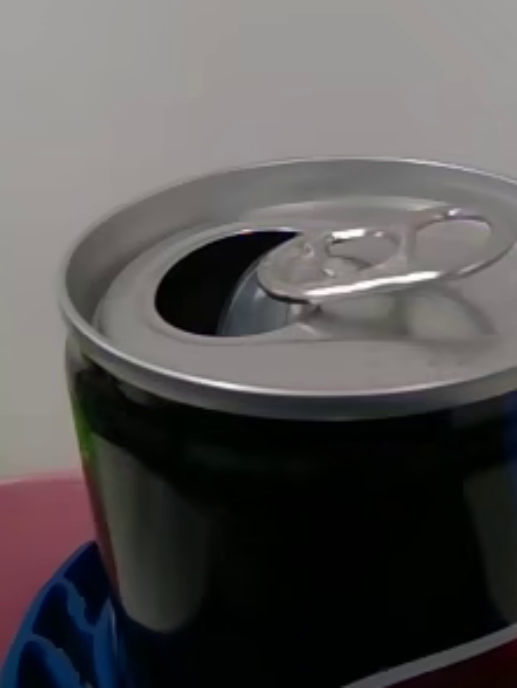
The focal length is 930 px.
From where this photo was taken, how far away is the spot at pixel (40,396)? Round it.
16 in

From where this photo was taken, how far away is the spot at pixel (83,80)? Round it.
12 in

From where this photo was taken, how far away is the spot at pixel (373,47)? Round it.
10 in

From where this photo was taken, how far away is the spot at pixel (225,143)? Round it.
12 in

From where this photo was taken, how far away is the spot at pixel (99,40)? Round it.
12 in

